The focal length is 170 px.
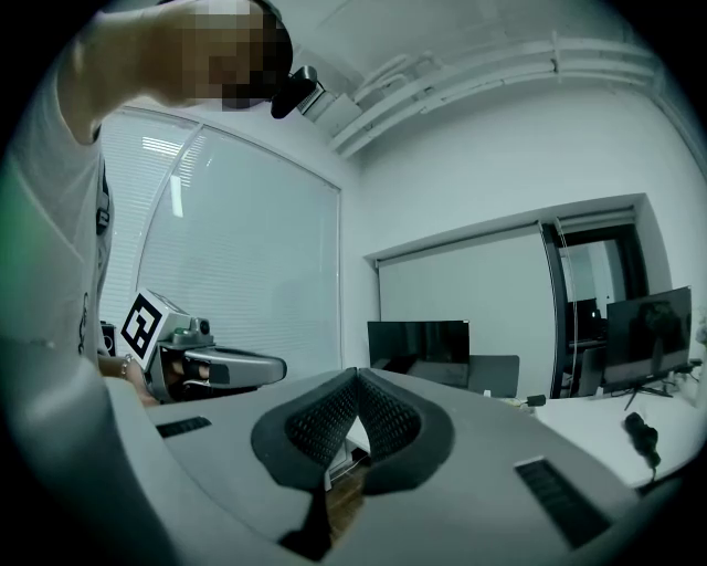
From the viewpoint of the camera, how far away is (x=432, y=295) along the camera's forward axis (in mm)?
1239

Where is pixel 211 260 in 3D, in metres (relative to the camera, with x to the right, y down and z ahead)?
(-0.761, -0.135, 0.721)

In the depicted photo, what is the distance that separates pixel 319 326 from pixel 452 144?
1826 mm

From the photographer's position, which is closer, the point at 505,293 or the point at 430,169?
the point at 505,293

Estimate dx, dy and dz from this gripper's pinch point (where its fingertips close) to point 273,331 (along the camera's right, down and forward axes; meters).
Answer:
(-0.487, 0.217, 0.822)

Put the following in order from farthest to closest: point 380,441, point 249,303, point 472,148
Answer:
point 472,148 > point 249,303 > point 380,441

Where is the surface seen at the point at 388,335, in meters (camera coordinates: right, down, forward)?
(0.211, 0.325, 1.064)

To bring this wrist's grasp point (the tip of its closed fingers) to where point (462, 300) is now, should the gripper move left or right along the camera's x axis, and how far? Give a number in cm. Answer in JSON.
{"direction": "right", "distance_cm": 76.5}

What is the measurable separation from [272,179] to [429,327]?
1415mm

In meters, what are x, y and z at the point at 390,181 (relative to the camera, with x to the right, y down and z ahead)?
(0.330, -0.996, 1.443)

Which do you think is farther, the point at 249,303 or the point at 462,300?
the point at 462,300

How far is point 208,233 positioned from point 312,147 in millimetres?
1202

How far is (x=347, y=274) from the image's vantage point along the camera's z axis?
139.3 cm

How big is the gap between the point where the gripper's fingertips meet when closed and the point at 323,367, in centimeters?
117.1

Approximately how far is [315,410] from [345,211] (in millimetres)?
1598

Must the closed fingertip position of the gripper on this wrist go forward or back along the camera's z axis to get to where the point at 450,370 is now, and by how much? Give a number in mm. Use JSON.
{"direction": "forward", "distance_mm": 698}

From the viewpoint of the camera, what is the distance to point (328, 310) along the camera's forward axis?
1.236m

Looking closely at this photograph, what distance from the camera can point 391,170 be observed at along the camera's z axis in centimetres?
144.8

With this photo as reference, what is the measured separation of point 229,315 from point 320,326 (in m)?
0.601

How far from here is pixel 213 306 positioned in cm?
71.0

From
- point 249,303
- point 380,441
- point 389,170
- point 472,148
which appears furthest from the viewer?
point 389,170

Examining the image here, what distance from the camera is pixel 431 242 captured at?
1.230 m

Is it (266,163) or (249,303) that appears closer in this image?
(249,303)

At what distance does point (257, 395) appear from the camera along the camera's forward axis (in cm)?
6.2

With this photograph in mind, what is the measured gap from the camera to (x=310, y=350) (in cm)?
108.3

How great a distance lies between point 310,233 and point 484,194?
1.268m

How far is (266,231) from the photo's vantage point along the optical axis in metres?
0.963
